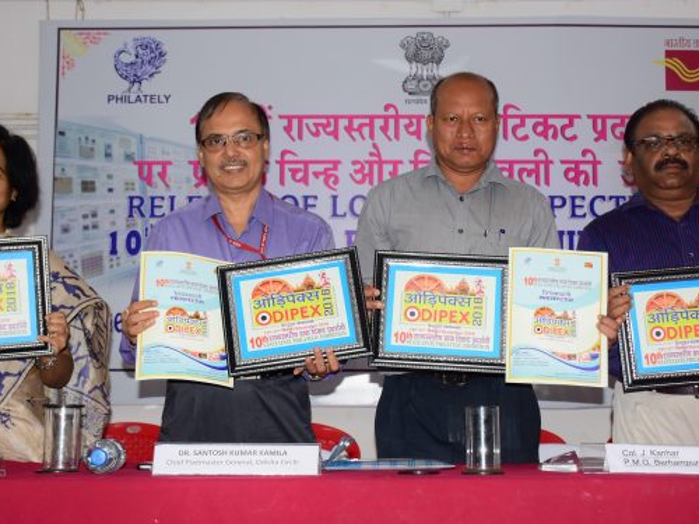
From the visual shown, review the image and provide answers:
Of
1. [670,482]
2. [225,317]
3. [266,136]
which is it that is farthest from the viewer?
[266,136]

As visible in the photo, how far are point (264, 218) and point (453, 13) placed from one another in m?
2.74

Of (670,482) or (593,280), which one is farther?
(593,280)

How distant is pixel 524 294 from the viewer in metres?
2.89

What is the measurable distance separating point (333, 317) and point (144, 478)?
0.85 m

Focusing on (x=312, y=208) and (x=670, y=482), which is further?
(x=312, y=208)

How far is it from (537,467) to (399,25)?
11.4ft

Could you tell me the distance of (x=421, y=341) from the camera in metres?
2.93

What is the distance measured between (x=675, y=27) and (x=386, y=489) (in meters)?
4.17

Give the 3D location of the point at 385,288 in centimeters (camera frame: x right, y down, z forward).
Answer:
(11, 9, 297)

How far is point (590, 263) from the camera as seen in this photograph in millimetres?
2905

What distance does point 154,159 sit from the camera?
5467 millimetres

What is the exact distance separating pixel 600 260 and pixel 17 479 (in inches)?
71.1

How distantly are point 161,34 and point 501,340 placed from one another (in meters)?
3.47

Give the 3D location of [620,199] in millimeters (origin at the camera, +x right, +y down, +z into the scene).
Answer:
(1583, -368, 5413)

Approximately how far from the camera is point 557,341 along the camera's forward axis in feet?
9.43

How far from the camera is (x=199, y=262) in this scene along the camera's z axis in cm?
295

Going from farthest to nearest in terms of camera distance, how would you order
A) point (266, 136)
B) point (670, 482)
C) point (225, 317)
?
1. point (266, 136)
2. point (225, 317)
3. point (670, 482)

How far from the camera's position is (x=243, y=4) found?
5679 millimetres

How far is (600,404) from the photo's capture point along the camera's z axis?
532 cm

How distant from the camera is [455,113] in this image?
11.7 feet

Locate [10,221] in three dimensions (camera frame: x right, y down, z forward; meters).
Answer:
(-1.35, -0.16, 3.69)

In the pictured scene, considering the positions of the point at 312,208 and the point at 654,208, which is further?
the point at 312,208
